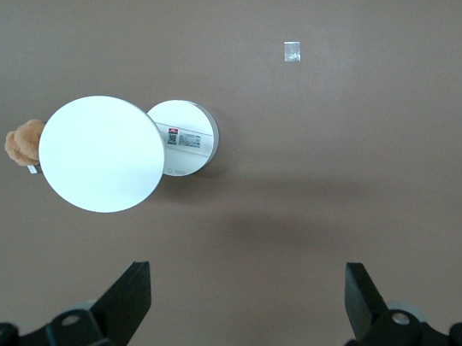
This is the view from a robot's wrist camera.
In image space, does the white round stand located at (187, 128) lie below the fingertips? no
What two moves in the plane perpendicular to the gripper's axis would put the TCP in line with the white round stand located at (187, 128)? left by 12cm, then up by 6cm
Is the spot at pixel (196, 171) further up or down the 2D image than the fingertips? up
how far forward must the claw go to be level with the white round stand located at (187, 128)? ~35cm
